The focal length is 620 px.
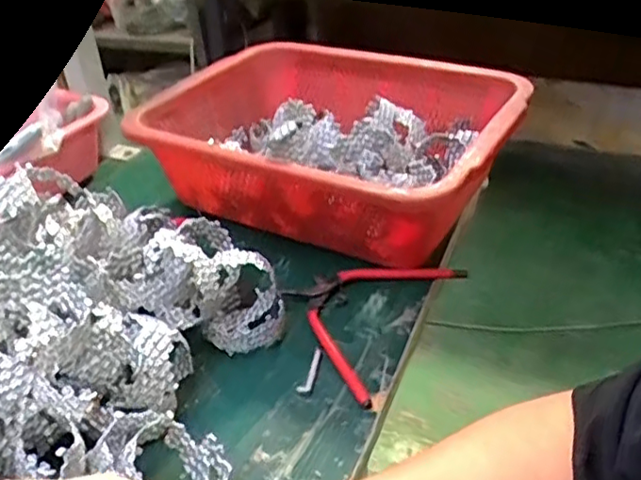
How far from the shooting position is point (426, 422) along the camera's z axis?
1238 mm

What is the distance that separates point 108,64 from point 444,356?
163.0cm

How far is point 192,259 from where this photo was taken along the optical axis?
1.428 feet

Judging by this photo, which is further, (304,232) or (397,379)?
(304,232)

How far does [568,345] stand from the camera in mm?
1335

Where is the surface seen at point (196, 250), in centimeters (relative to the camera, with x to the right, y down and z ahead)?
(-8.8, 0.8, 43.8)

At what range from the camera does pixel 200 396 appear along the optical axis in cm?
43.4

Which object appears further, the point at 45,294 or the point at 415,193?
the point at 415,193

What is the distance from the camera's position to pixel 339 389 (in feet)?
1.41

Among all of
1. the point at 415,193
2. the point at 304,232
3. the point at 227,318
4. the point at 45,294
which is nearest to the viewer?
the point at 45,294

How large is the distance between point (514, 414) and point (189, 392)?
0.22 metres

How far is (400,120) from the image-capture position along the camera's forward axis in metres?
0.60

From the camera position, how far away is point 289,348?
464 mm

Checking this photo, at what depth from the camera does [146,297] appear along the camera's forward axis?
41.5cm

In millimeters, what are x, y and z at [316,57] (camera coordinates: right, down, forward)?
(-5, -200, 678)

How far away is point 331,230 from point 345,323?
0.08 meters

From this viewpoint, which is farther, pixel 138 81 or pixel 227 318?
pixel 138 81

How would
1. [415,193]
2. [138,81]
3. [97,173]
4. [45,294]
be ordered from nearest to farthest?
[45,294] → [415,193] → [97,173] → [138,81]

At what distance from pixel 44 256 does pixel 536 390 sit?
1.23 metres

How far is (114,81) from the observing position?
202.7cm

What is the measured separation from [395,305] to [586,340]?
0.96 meters

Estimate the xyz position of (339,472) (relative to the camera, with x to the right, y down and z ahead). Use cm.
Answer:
(1.2, 14.3, 38.0)

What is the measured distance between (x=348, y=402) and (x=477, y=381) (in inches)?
39.56
